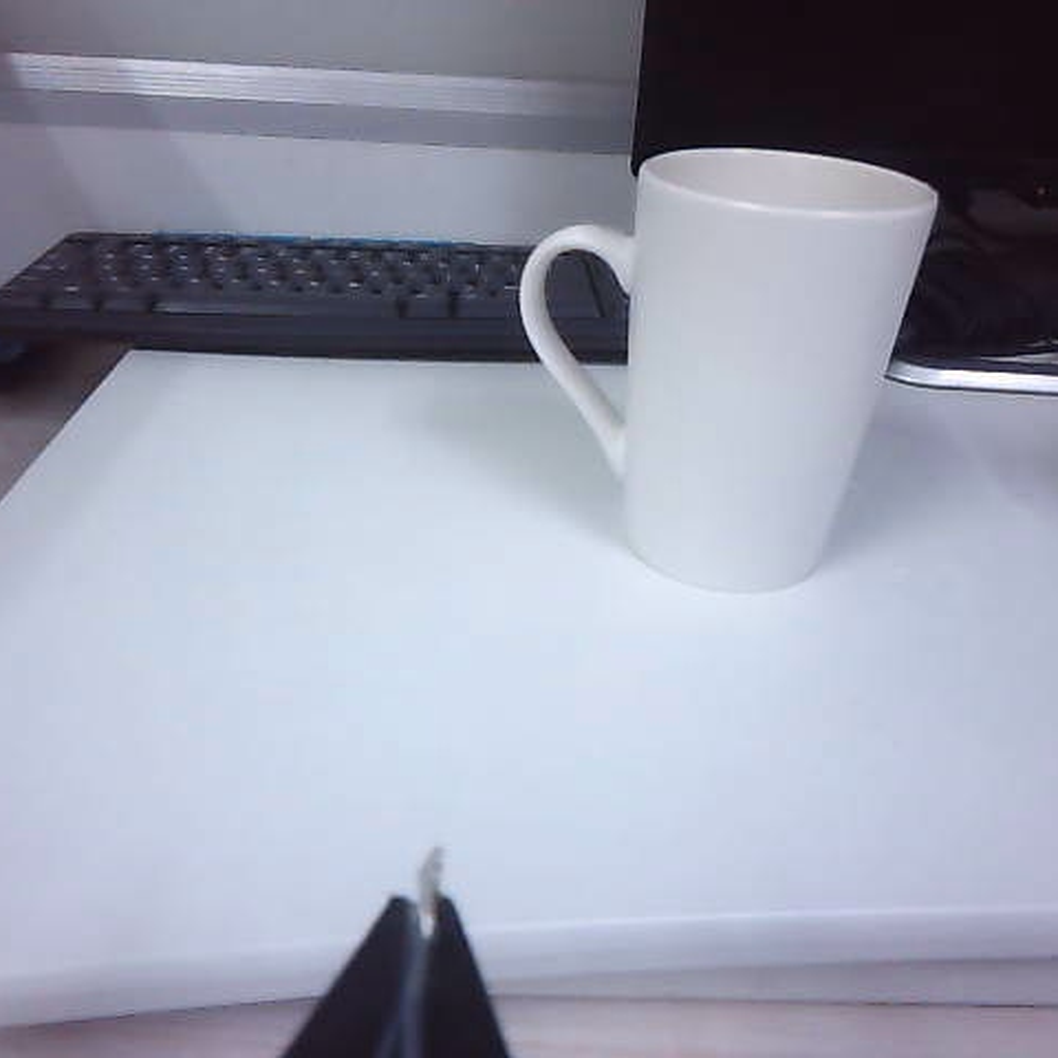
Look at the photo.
For my lab report, what is the width of the white cup seen at <765, 270>?
Answer:
4.6 inches.
Which is nearer to us in this shot, the black keyboard seen at <155, 292> or the white cup seen at <765, 270>?
Answer:
The white cup.
